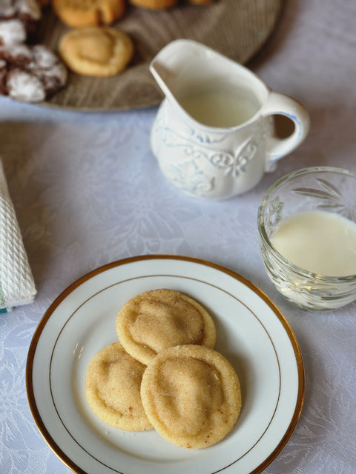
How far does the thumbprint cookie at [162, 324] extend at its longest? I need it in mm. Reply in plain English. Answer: The real-world length of the thumbprint cookie at [162, 324] comes to approximately 60 millimetres.
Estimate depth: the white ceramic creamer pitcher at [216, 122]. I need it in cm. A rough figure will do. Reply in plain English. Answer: The distance from the camera to the white ceramic creamer pitcher at [216, 122] is 53 centimetres.
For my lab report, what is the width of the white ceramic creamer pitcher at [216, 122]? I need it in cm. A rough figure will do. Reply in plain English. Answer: Width-wise, the white ceramic creamer pitcher at [216, 122] comes in at 9 centimetres.
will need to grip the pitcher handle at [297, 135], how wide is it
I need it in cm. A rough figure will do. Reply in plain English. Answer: The width across the pitcher handle at [297, 135] works out to 3 centimetres.
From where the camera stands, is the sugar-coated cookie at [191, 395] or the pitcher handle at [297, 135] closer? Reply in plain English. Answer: Between the pitcher handle at [297, 135] and the sugar-coated cookie at [191, 395], the nearer to the camera turns out to be the sugar-coated cookie.
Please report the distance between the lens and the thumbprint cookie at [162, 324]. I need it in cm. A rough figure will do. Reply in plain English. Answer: The distance between the lens and the thumbprint cookie at [162, 324] is 45 centimetres.
